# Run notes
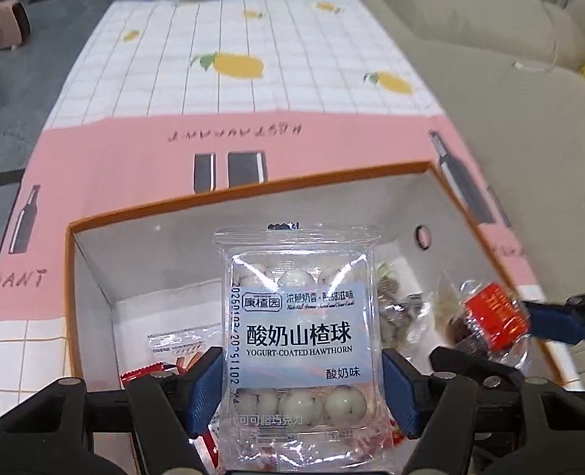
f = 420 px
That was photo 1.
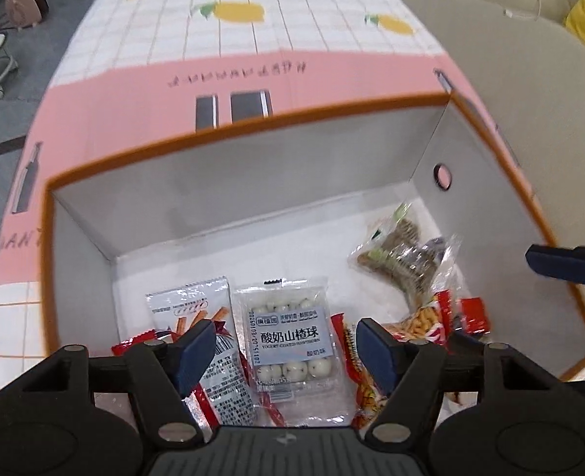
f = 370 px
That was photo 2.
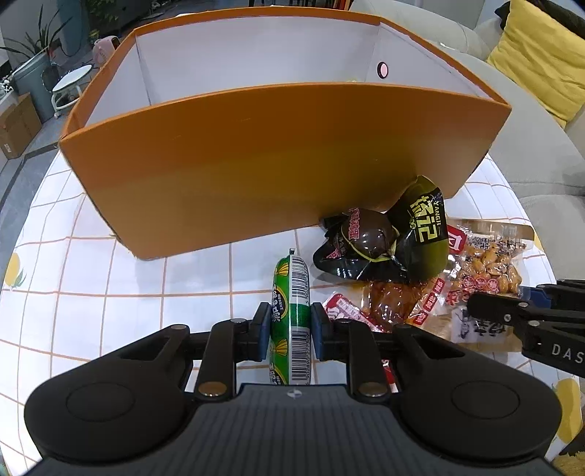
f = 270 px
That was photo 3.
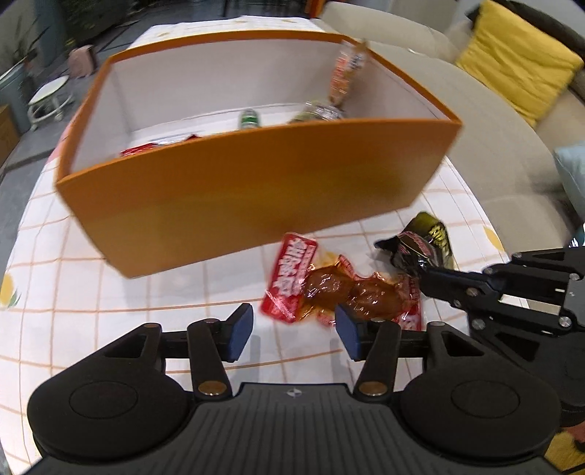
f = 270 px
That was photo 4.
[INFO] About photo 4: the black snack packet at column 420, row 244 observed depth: 174 mm.
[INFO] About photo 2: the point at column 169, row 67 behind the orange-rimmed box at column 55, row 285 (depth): 240 mm.
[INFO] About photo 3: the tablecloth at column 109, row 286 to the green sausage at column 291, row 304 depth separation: 26 mm.
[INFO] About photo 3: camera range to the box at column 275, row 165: 138 mm.
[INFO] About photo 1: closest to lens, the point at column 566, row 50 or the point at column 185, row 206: The point at column 185, row 206.
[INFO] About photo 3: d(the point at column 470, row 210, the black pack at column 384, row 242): 143 mm.
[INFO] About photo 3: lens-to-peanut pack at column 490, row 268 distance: 167 mm.
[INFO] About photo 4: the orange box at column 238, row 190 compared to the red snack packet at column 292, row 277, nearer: The orange box.
